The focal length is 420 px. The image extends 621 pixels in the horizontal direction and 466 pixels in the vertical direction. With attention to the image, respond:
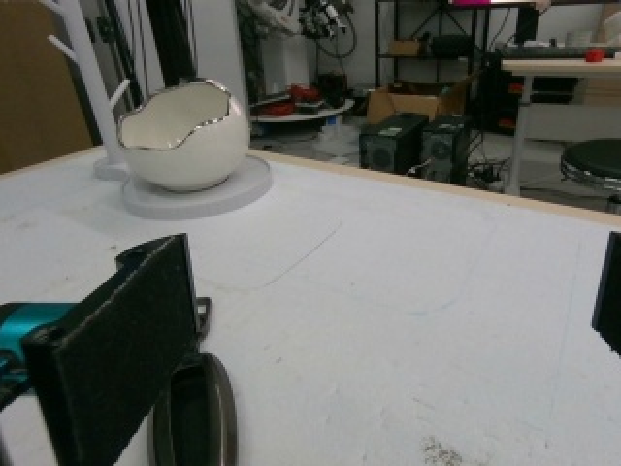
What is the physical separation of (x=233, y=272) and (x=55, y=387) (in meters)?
0.29

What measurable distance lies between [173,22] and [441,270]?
4.511 ft

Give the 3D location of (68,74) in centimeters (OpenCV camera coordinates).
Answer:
(-101.5, -67.0, 187.2)

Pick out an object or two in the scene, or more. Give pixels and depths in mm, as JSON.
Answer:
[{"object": "fob", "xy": [193, 412], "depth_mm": 212}]

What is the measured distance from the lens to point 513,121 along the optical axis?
261.9cm

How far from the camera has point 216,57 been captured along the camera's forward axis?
2.38 metres

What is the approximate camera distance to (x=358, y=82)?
3.49 meters

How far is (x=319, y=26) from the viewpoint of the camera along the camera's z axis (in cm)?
313.5

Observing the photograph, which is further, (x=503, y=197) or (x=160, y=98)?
(x=160, y=98)

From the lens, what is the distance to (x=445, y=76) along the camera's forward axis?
308.5cm

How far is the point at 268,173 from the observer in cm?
49.5

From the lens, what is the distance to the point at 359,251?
35.8 cm

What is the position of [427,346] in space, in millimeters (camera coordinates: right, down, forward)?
(72, 70, 254)

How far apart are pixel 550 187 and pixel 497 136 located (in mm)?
851

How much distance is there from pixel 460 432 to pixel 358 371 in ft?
0.21

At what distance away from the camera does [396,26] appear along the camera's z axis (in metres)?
3.20

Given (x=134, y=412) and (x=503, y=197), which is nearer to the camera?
(x=134, y=412)

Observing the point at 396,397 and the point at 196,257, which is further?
the point at 196,257
